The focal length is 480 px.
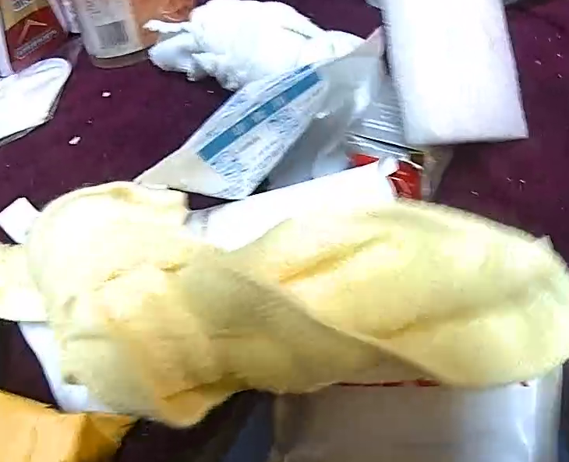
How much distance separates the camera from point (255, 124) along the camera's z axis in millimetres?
151

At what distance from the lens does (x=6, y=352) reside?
0.494ft

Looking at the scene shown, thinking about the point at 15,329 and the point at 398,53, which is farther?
the point at 15,329

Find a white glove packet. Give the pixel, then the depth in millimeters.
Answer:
(411, 460), 90 millimeters

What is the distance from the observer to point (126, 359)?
8.7 cm

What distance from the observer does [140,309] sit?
8.7cm

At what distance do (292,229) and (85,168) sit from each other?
0.166 m

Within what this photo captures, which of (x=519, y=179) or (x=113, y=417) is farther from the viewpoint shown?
(x=519, y=179)

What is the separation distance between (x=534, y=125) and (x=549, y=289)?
14.1cm

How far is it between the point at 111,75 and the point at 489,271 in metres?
0.267

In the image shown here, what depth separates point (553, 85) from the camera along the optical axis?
0.200m

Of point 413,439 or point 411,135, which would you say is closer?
point 413,439

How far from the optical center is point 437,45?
0.429 feet

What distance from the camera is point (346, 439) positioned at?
0.321 ft

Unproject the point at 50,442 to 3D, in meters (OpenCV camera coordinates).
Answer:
(-0.060, 0.048, 0.099)

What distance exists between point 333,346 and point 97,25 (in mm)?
264

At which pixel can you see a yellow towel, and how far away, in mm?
[279,306], 76 mm

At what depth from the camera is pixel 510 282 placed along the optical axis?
6.7 centimetres

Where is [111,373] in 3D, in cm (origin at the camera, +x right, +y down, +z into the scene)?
(-3.6, 2.7, 8.8)
